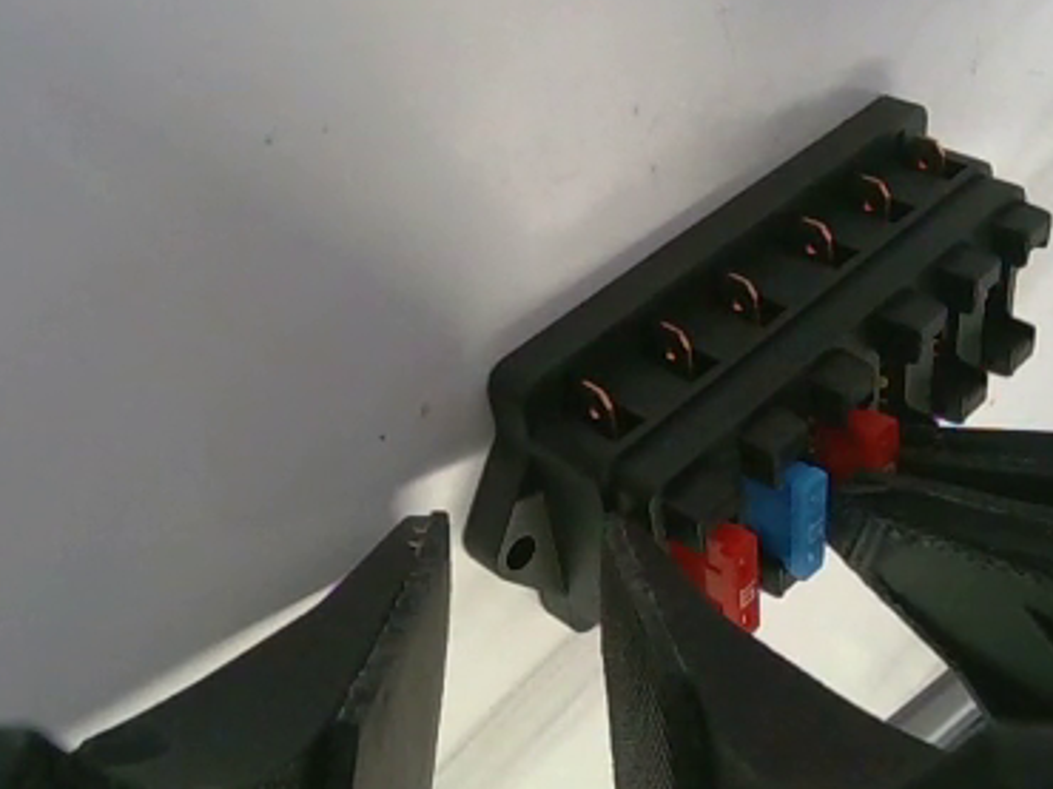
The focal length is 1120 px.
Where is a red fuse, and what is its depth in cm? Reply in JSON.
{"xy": [860, 445], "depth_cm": 14.5}
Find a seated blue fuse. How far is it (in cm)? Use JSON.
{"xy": [786, 516], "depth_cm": 13.9}
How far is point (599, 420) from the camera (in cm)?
13.5
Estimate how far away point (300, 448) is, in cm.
12.4
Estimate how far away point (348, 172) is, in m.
0.113
